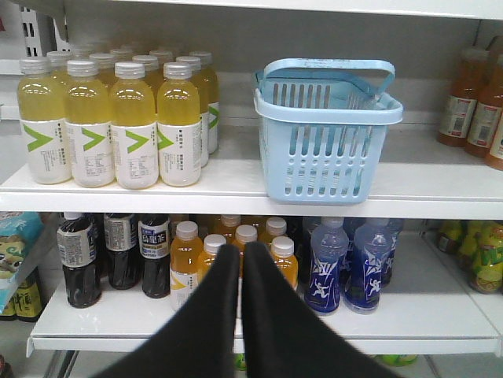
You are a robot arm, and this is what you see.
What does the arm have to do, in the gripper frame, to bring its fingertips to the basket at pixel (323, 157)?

11.9 cm right, 10.3 cm down, 39.8 cm forward

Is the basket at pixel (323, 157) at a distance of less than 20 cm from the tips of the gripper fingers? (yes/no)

No

